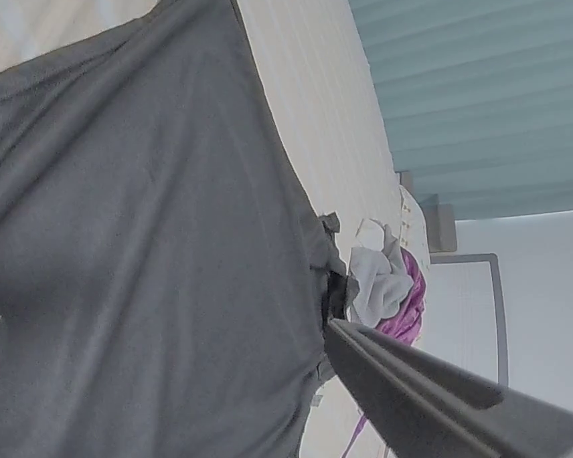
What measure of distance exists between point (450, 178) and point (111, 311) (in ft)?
6.793

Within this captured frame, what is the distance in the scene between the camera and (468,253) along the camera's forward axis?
1.856 meters

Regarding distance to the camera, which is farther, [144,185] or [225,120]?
[225,120]

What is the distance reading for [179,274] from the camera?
9.64 inches

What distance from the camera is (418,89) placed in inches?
64.23

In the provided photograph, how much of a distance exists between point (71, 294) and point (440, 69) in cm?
178.4

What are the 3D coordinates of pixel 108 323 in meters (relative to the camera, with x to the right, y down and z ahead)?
(-0.099, 0.059, 0.184)

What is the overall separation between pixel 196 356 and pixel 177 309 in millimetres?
48

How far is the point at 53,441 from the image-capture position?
0.149 m

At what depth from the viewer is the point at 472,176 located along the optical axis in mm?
1905

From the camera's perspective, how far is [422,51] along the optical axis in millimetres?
1497

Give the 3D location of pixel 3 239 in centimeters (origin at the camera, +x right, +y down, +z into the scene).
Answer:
(-12.6, 1.0, 12.4)

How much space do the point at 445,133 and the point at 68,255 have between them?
1920 mm

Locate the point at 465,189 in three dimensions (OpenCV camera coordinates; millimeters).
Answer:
(1027, -188, 1982)

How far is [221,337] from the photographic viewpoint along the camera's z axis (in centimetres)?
29.7

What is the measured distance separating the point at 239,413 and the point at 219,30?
1.208 feet

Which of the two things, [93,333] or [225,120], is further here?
[225,120]

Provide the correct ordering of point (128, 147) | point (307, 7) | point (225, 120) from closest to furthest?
point (128, 147) → point (225, 120) → point (307, 7)

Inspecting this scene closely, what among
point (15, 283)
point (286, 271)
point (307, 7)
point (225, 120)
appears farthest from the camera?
point (307, 7)

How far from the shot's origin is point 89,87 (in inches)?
6.31

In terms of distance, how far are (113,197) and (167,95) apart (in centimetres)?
9.3

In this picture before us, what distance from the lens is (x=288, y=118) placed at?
0.449 metres

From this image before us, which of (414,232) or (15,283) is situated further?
(414,232)
